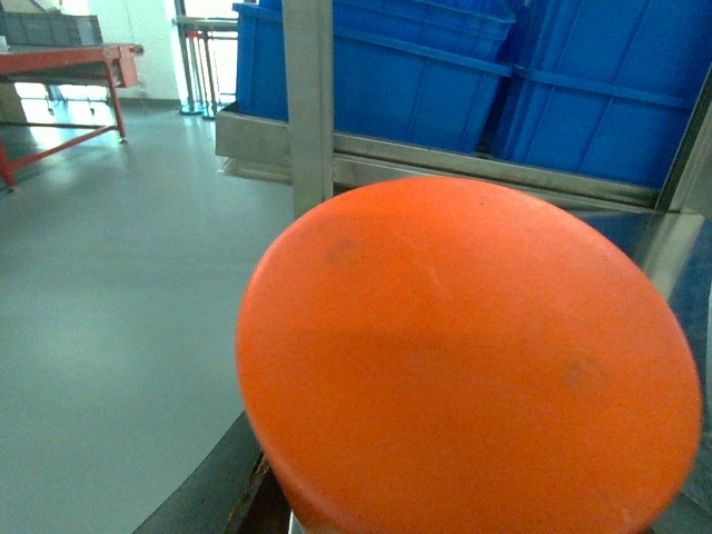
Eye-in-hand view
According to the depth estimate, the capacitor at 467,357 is 64 millimetres from the camera.
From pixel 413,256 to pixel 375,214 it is 12 millimetres.
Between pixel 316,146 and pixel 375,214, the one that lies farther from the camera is pixel 316,146.
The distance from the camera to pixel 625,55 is 695 millimetres.
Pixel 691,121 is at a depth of 693 millimetres.
